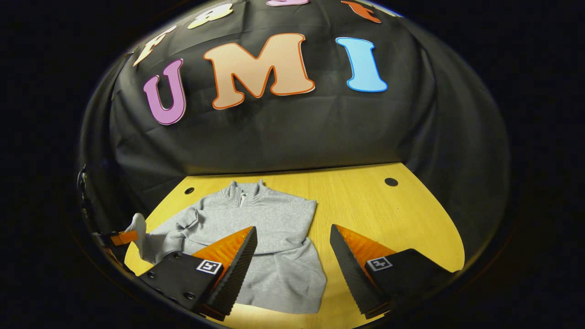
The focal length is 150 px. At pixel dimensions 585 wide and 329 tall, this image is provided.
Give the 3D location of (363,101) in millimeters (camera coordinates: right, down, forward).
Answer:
(264, -284, 452)

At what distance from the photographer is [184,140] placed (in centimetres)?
50.1

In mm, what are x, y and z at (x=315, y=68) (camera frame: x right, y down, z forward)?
(82, -406, 404)

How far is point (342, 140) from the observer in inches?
20.50

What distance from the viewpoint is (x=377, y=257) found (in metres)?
0.073

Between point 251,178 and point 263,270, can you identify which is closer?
point 263,270

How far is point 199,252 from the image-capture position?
78mm

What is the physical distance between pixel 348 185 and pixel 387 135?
0.291 metres

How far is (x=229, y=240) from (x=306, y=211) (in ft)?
0.970

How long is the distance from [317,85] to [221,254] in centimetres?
55.5

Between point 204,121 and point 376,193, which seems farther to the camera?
point 204,121

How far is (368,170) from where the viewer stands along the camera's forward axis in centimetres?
54.6

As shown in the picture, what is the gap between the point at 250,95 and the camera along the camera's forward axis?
442 mm

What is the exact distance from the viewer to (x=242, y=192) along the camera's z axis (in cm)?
50.7

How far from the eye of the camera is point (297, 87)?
43.8 cm

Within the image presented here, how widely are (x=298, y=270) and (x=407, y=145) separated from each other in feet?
2.257

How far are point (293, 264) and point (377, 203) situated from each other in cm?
31.0

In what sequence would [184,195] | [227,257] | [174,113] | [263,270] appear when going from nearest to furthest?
[227,257] → [263,270] → [174,113] → [184,195]

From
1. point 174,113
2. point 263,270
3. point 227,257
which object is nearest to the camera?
point 227,257

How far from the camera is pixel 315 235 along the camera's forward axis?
32.5cm

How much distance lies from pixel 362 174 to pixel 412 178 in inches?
8.94

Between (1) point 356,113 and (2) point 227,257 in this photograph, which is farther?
(1) point 356,113

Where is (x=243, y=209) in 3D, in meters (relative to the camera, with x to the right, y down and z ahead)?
(-0.142, 0.137, 0.393)
